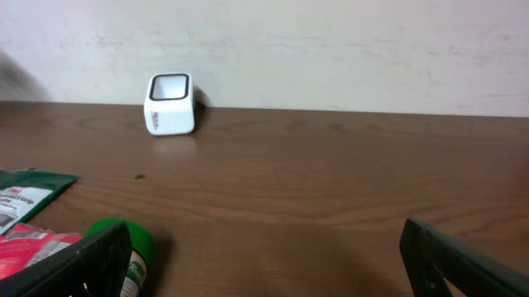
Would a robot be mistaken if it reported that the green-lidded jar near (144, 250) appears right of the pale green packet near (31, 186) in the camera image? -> no
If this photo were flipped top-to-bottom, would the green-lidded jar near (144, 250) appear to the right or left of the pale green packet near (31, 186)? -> right
